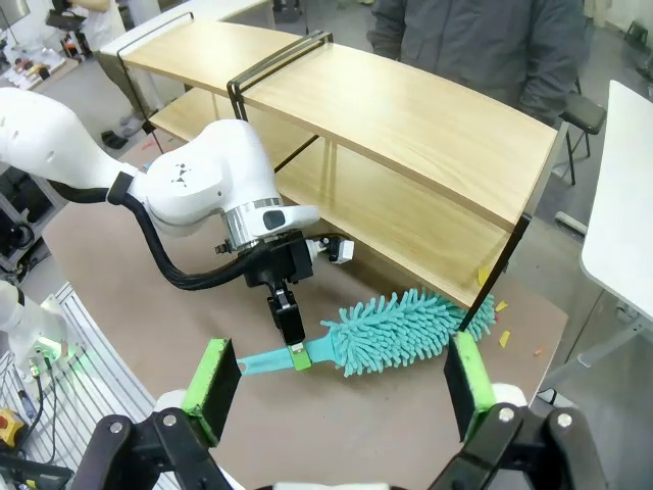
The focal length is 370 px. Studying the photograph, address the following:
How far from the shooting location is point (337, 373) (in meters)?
0.596

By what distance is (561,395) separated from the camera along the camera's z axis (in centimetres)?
123.2

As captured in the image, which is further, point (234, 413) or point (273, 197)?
point (234, 413)

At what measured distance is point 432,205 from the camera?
574mm

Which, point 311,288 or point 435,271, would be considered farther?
point 311,288

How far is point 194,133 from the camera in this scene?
732mm

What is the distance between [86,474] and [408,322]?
483mm

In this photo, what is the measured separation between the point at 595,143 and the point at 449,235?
7.966ft

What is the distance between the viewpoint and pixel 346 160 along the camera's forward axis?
0.645 metres

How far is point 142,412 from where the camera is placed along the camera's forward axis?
699 mm

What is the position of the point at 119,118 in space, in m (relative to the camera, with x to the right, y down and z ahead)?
(-1.706, -1.097, 2.563)

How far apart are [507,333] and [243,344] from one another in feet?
1.570

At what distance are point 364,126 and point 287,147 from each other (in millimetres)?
291

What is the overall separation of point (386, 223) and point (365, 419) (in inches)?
12.38

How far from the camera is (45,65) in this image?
1.541 m

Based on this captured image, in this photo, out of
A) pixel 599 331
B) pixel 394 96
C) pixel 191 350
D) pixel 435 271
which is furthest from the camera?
pixel 599 331

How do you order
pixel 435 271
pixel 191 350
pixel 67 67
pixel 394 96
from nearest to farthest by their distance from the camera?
pixel 394 96 < pixel 435 271 < pixel 191 350 < pixel 67 67

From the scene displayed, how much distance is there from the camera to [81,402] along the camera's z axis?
2.317 feet

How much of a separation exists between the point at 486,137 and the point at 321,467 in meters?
0.525

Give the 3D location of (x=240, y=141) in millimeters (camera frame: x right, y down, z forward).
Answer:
(-115, -147, 464)

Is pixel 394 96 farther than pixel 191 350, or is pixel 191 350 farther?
pixel 191 350

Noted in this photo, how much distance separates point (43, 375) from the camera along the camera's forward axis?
0.710 m

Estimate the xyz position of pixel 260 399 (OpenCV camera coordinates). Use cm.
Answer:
(-11.1, 24.7, 57.7)
